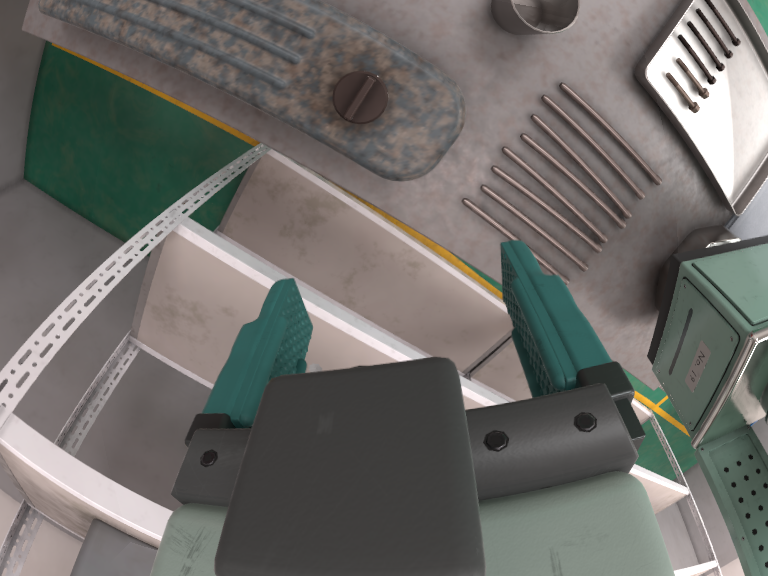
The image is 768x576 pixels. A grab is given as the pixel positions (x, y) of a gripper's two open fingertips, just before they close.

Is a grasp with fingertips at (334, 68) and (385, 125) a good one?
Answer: Yes

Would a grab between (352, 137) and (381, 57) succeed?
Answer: Yes

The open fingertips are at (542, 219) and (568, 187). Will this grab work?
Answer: Yes

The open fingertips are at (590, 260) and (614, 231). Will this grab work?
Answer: No

